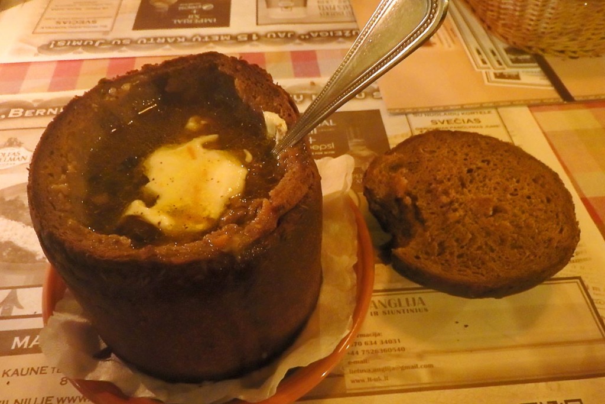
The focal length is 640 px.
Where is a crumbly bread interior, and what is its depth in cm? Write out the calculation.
Pixel: (472, 215)
Edge pixels: (366, 176), (574, 249)
Size in the image = sqrt((574 - 366)^2 + (249 - 176)^2) = 220 px
Physical size ≈ 11.3 cm
Depth = focal length * physical size / size in the image = 640 * 11.3 / 220 = 32.9 cm
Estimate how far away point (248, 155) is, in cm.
26.8
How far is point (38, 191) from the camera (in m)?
0.24
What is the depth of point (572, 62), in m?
0.45
